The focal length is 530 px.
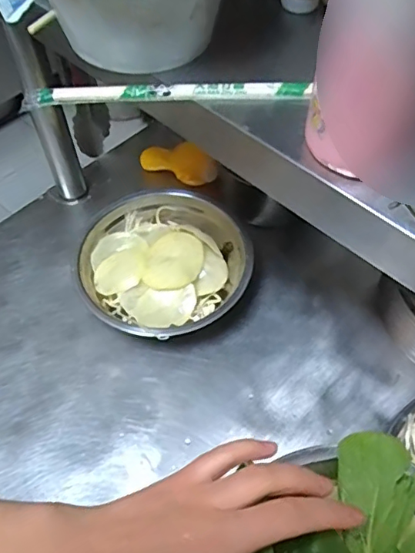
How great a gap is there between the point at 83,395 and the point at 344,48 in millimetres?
426

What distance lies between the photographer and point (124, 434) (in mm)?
536

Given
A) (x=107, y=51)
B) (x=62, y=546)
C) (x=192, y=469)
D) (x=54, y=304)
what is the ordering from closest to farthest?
(x=62, y=546), (x=192, y=469), (x=107, y=51), (x=54, y=304)

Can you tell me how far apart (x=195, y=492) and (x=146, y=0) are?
11.29 inches

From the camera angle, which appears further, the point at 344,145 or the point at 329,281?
the point at 329,281

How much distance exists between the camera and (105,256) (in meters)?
0.61

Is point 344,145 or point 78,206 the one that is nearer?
point 344,145

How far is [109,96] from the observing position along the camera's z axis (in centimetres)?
37.2

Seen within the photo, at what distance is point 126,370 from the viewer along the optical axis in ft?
1.88

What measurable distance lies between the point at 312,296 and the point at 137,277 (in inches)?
8.08

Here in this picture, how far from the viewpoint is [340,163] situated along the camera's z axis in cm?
32.4

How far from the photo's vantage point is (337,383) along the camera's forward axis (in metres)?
0.56

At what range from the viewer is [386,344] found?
1.937ft

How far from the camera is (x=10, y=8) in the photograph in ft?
1.44

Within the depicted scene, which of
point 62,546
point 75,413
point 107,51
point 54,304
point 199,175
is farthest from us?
point 199,175

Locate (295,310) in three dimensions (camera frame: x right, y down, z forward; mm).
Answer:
(102, 39, 611)

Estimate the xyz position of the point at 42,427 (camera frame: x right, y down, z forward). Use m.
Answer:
(-0.163, 0.149, 0.541)

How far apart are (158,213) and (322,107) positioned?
0.37 m

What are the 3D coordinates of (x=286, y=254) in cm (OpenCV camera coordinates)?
(9.8, -2.8, 65.8)

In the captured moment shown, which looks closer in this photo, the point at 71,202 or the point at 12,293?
the point at 12,293

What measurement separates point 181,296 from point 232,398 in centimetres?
12.1

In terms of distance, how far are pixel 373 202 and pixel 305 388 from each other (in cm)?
29.0

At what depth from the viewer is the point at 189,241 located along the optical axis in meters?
0.61
